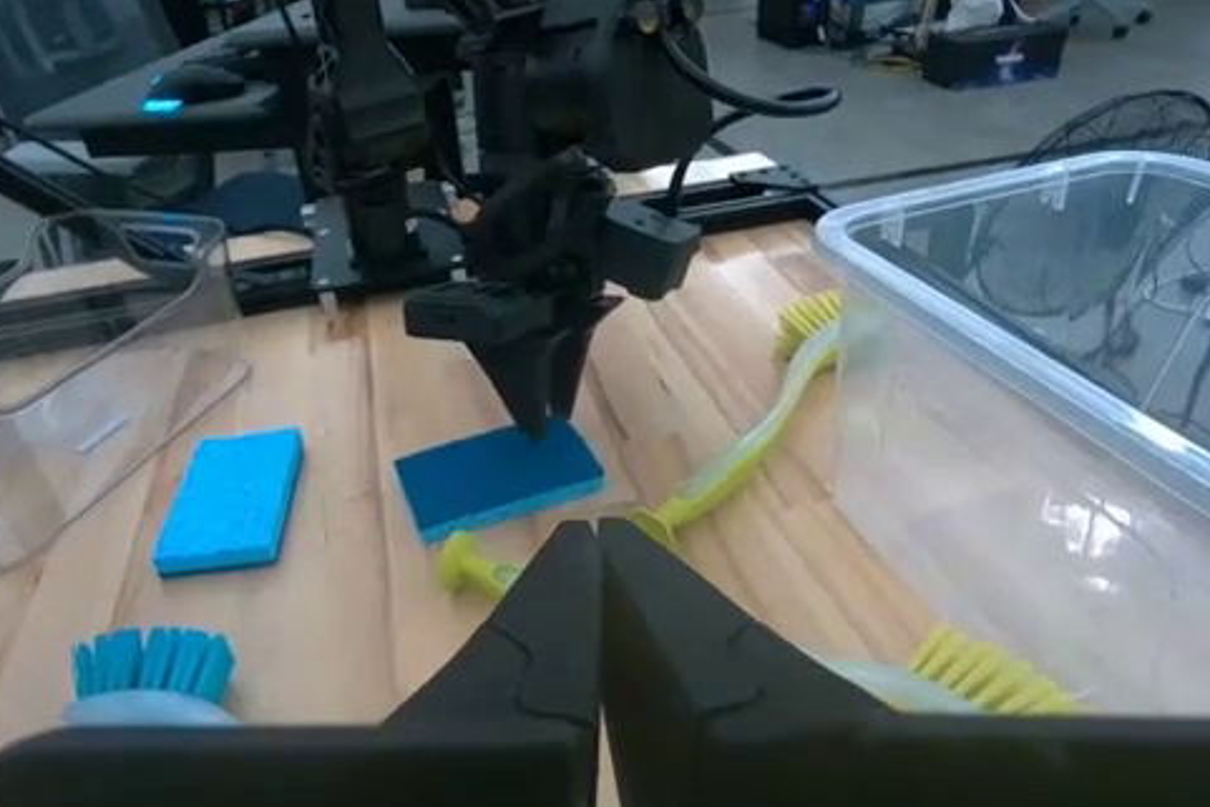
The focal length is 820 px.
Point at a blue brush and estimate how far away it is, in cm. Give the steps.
Position in the image: (154, 682)
Opposite edges: (74, 676), (230, 676)
Apparent size = 230 − 74 = 156 px
Actual size ≈ 6.3 cm
Depth = focal length × actual size / apparent size = 820 × 6.3 / 156 = 33.1 cm
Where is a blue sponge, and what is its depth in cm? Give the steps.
Position in the image: (494, 476)
Opposite edges: (408, 502), (586, 449)
Apparent size = √((586 − 408)² + (502 − 449)²) = 186 px
Actual size ≈ 10.3 cm
Depth = focal length × actual size / apparent size = 820 × 10.3 / 186 = 45.4 cm
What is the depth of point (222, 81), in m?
1.050
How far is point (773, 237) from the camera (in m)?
0.686
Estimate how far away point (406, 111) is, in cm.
59.4
